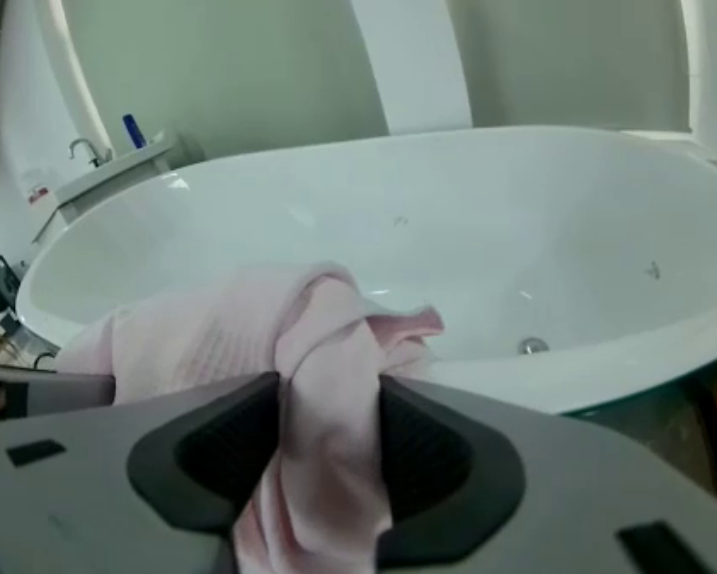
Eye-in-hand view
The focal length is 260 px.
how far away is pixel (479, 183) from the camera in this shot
Roughly 563 millimeters from the viewpoint.
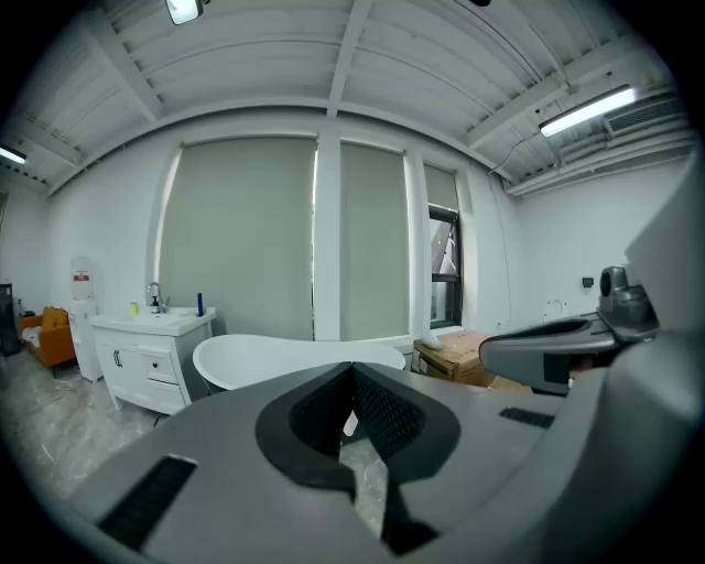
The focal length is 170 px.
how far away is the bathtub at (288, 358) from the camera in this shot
Roughly 1186 millimeters from the viewpoint.
